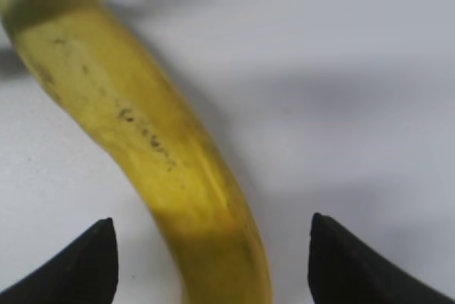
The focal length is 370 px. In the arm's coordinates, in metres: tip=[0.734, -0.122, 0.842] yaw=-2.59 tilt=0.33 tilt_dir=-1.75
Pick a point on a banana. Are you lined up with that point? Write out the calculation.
Banana: at (179, 180)
Spot straight below the gripper: (210, 237)
Error right in the image ≈ -0.010 m
Error up in the image ≈ 0.020 m
Image right, in the arm's axes = (cos(yaw), sin(yaw)) = (cos(-2.59), sin(-2.59)) = (-0.852, -0.524)
Image up, in the arm's axes = (-sin(yaw), cos(yaw)) = (0.524, -0.852)
Move = error right × image right + error up × image up = -0.010 × (-0.852, -0.524) + 0.020 × (0.524, -0.852) = (0.019, -0.012) m
Target = tip + move = (0.734, -0.122) + (0.019, -0.012) = (0.753, -0.134) m
Length of the move = √(0.019² + (-0.012)²) = 0.022 m
Lined up (within 0.02 m)? 0.022 ≥ 0.02, so no
